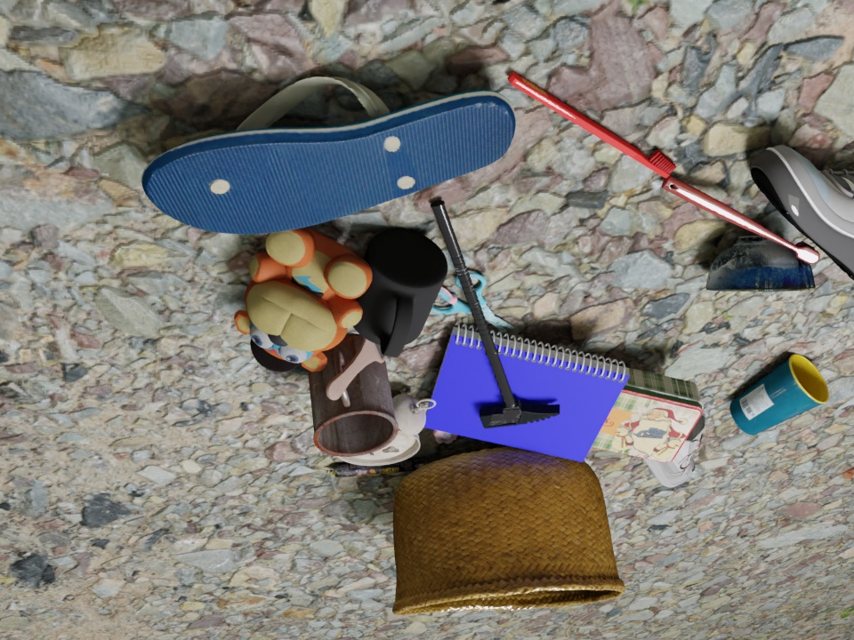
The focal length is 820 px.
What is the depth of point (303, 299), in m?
0.720
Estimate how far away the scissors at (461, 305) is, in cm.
89.9
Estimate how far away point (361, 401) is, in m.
0.833
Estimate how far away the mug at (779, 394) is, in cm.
116.3
